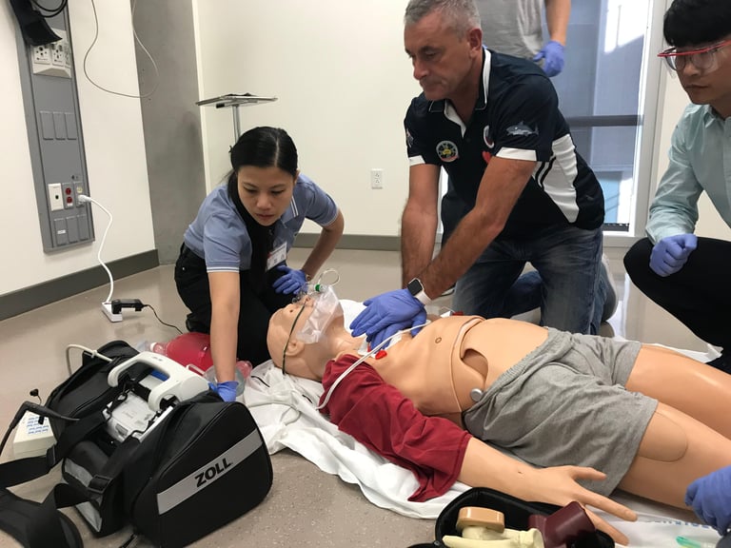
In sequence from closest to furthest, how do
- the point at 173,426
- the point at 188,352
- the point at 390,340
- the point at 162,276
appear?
the point at 173,426 → the point at 390,340 → the point at 188,352 → the point at 162,276

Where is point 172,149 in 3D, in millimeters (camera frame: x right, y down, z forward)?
(-1199, -773, 3516)

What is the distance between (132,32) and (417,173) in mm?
2215

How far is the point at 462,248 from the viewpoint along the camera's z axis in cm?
153

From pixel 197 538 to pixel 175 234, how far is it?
2.72 metres

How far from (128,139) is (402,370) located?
8.33ft

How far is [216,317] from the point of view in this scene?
5.15 ft

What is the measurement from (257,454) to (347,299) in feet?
5.07

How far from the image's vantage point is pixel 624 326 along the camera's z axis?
2328 millimetres

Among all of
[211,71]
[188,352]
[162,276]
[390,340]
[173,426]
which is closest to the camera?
[173,426]

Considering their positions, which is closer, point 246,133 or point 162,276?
point 246,133

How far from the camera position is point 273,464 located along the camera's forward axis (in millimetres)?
1337

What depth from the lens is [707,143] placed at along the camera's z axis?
1.52 meters

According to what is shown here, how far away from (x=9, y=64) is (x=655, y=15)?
345 centimetres

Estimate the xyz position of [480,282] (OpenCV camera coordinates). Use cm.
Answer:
(41, 3, 204)

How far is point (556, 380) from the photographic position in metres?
1.14

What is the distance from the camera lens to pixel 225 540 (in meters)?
1.09

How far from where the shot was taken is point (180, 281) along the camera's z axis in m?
2.08

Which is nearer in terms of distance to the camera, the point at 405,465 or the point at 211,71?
the point at 405,465

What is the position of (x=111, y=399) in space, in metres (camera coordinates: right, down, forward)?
(-0.54, 0.27, 1.20)

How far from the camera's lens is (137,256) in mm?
3314

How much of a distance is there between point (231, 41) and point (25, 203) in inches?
73.1

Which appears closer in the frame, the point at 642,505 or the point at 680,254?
the point at 642,505
